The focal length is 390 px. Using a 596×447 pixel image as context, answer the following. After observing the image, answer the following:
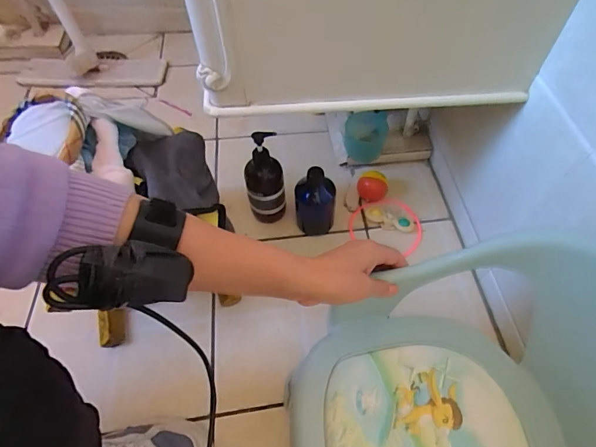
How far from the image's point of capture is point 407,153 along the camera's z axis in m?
0.930

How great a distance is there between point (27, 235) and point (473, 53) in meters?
0.537

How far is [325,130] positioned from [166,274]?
0.800m

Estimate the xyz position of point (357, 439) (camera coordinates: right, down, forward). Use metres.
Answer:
(0.066, 0.233, 0.416)

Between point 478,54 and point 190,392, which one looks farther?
point 190,392

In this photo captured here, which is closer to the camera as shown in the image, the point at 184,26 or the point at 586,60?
the point at 586,60

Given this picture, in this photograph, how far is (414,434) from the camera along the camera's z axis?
16.37 inches

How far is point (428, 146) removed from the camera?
0.924 m

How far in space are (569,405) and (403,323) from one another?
196mm

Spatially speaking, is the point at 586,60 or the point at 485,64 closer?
the point at 586,60

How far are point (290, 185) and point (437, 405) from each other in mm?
624

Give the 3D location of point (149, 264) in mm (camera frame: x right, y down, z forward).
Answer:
(-104, 29, 291)

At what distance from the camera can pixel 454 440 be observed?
40.9 centimetres

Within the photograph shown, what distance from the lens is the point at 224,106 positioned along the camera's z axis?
0.518 m

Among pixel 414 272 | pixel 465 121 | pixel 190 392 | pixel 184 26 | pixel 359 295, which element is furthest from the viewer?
pixel 184 26

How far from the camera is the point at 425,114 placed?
93.2 centimetres

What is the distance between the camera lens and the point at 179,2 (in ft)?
3.964

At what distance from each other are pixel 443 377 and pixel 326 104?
38.2 cm

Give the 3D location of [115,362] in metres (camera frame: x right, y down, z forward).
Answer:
(-0.295, 0.227, 0.675)

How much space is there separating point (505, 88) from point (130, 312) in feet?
2.366

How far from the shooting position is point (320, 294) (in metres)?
0.361

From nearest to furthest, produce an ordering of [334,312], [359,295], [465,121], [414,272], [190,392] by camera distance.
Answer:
1. [359,295]
2. [414,272]
3. [334,312]
4. [190,392]
5. [465,121]

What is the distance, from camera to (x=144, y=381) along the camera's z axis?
0.661 meters
